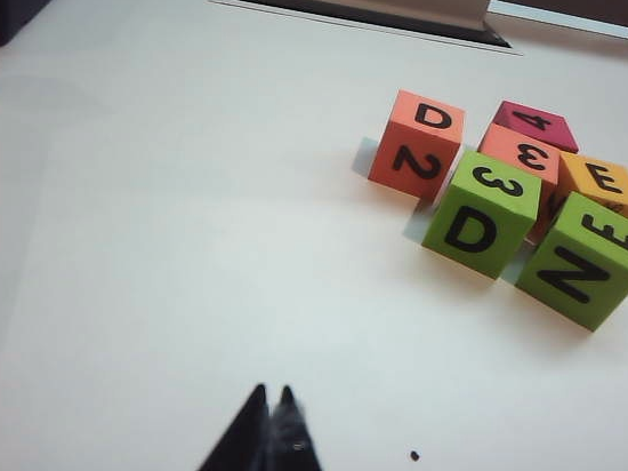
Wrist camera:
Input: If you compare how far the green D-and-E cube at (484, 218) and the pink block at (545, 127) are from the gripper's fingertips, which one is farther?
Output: pink block
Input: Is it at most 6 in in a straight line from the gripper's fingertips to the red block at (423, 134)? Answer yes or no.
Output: no
